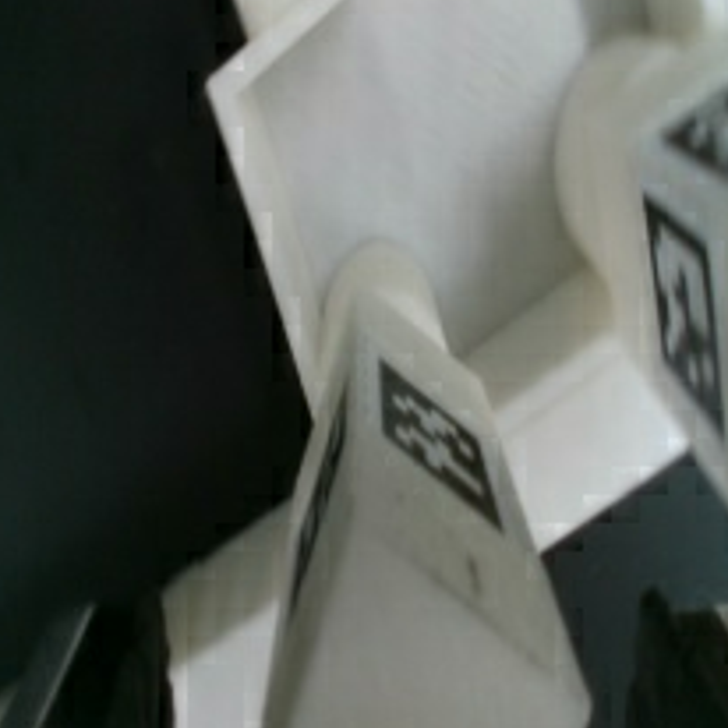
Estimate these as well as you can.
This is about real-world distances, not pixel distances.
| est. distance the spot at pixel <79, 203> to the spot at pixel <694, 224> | 14.1 cm. |
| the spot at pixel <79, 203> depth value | 14.8 cm. |
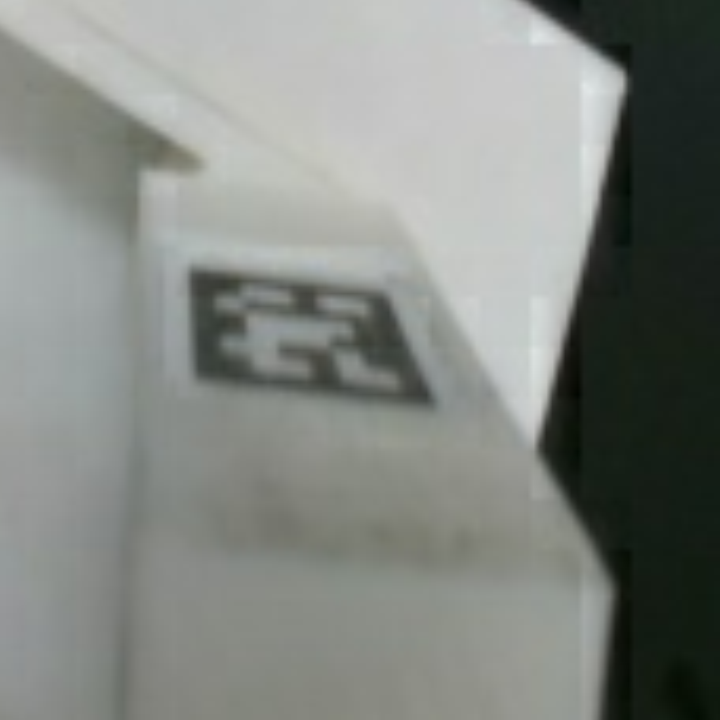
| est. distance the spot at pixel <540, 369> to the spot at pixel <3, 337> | 7.8 cm. |
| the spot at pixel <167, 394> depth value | 7.6 cm. |
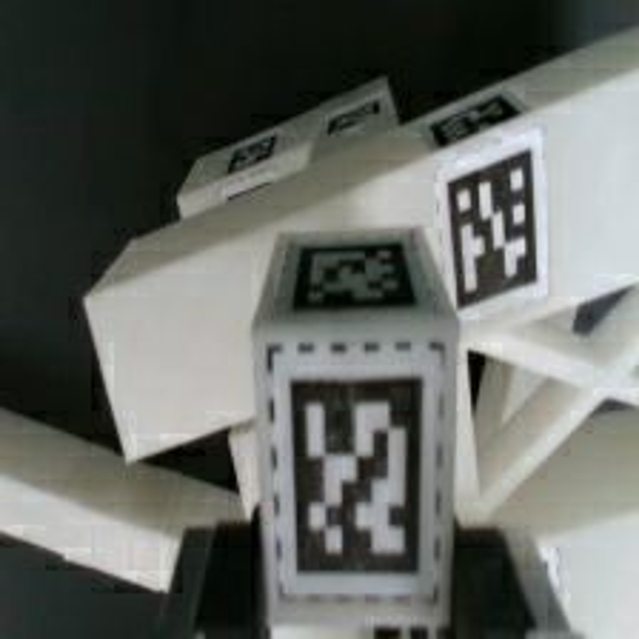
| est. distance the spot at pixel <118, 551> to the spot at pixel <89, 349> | 6.2 cm. |
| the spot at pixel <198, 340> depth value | 12.2 cm. |
